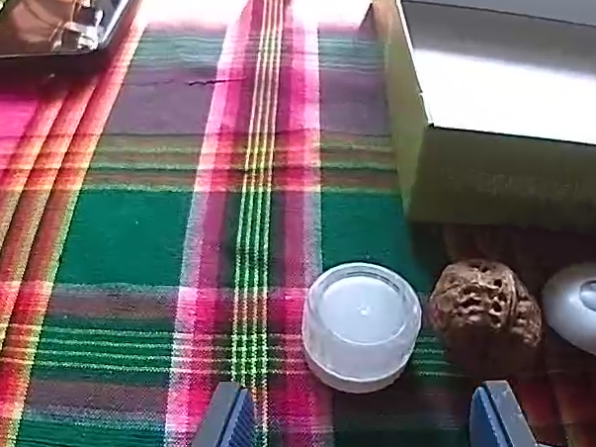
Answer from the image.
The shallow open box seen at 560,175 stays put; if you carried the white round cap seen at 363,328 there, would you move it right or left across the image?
right
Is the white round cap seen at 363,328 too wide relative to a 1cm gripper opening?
yes
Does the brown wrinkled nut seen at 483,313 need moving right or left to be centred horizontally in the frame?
left
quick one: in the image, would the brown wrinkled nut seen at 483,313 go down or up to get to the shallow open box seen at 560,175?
up
